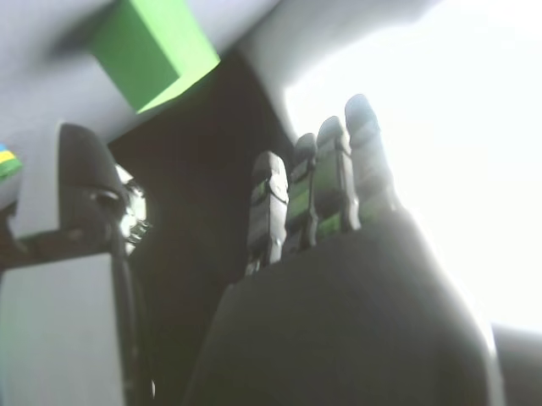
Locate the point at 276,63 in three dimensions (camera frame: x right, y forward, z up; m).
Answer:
(-0.024, 0.506, 0.278)

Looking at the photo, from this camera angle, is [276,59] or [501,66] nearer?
[501,66]

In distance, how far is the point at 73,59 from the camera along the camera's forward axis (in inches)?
8.75

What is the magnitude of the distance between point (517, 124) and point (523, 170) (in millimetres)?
64

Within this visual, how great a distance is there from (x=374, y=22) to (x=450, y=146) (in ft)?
0.668

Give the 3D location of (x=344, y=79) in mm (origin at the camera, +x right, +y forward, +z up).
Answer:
(87, 448, 219)

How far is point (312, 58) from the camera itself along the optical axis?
45.6 centimetres

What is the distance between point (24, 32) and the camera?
0.513 feet

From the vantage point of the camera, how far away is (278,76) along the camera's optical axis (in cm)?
52.5

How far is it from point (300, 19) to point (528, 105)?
333 millimetres

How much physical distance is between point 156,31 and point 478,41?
0.355m

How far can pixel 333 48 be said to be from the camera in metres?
0.427

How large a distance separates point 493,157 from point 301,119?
0.329 meters

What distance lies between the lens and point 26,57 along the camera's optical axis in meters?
0.179

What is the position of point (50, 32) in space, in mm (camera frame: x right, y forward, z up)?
(-153, 172, 117)

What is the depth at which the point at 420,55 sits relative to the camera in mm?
368

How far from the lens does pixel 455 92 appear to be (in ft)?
1.209

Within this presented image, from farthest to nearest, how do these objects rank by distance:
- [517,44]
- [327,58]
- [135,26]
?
[327,58], [517,44], [135,26]

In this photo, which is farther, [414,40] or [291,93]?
[291,93]

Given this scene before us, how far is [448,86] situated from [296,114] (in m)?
0.274

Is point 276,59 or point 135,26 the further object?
point 276,59

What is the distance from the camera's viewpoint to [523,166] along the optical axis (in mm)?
365

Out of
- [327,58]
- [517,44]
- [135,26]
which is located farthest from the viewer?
[327,58]
